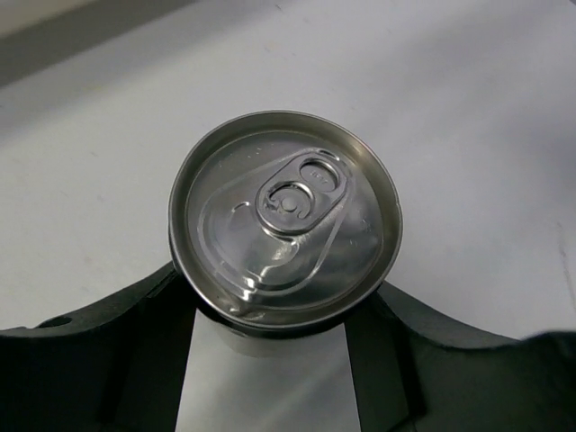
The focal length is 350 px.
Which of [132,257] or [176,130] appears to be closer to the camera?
[132,257]

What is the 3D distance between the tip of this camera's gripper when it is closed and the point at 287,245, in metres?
0.069

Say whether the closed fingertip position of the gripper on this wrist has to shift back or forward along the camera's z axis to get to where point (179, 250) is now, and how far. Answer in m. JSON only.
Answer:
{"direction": "back", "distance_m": 0.061}

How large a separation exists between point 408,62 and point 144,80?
0.224 meters

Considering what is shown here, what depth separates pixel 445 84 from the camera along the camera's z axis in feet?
0.995

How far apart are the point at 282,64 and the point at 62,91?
173mm

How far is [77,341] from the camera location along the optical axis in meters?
0.060

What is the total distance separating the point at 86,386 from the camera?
0.064 meters

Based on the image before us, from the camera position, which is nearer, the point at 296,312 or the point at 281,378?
the point at 296,312

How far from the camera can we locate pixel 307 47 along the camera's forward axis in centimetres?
30.4

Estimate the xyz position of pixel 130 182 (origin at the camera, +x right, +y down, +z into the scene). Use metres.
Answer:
(-0.108, -0.025, 0.243)

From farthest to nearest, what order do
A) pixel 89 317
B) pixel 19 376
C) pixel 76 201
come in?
pixel 76 201 > pixel 89 317 > pixel 19 376

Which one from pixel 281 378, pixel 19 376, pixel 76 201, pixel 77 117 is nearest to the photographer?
pixel 19 376

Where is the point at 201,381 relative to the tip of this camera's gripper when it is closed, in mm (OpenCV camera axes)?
(-43, 76, 52)

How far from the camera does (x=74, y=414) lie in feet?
0.211

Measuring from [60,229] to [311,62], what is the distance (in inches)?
9.05

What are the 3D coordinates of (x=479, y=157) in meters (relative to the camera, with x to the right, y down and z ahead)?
(0.153, -0.048, 0.277)

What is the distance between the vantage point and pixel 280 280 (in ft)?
0.267

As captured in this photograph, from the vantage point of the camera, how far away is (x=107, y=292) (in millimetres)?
214

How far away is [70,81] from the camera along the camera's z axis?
0.884 ft

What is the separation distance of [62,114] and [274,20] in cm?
19.3

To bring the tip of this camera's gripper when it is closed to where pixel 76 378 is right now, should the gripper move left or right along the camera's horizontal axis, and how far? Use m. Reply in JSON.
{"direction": "left", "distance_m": 0.031}

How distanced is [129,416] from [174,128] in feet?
0.716

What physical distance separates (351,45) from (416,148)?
0.114m

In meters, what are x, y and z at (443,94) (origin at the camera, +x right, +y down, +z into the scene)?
(0.134, -0.106, 0.299)

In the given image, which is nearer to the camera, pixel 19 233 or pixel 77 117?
pixel 19 233

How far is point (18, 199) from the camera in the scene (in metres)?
0.231
